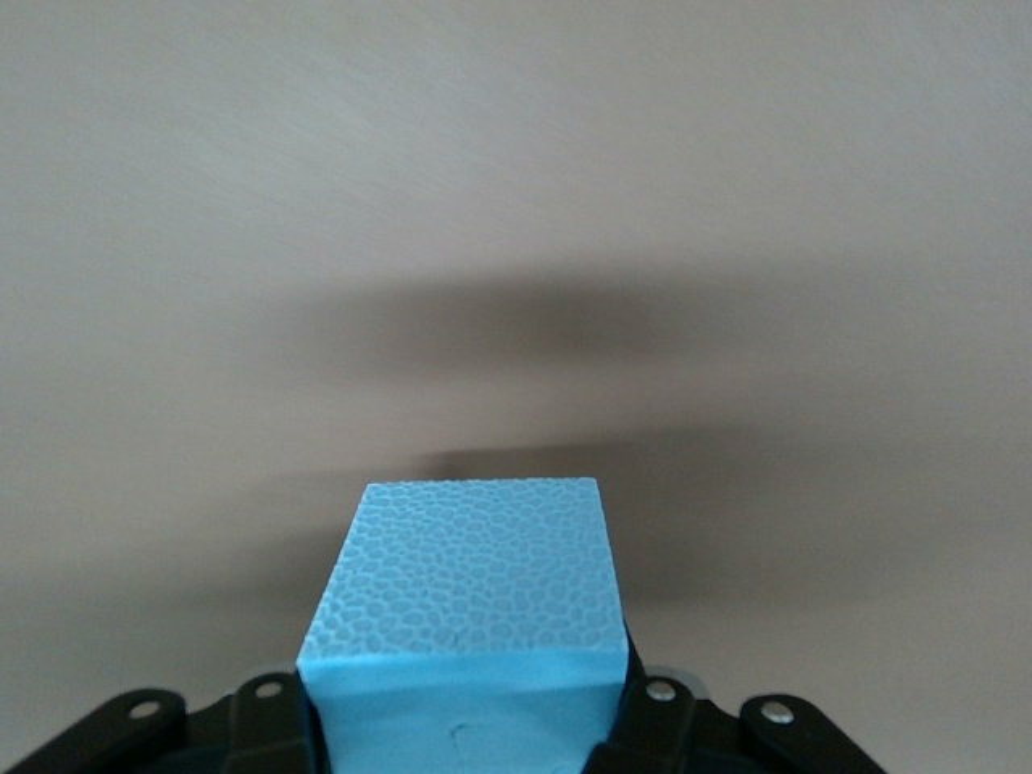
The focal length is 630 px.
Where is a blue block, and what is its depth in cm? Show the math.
Position in the image: (463, 649)
Endpoints: (312, 626), (623, 626)
Size in the image = 623 − 312 = 311 px
True size ≈ 6.1 cm
Distance = focal length × true size / size in the image = 630 × 6.1 / 311 = 12.4 cm
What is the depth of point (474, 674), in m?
0.118
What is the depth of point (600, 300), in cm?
20.0
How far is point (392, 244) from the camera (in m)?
0.189
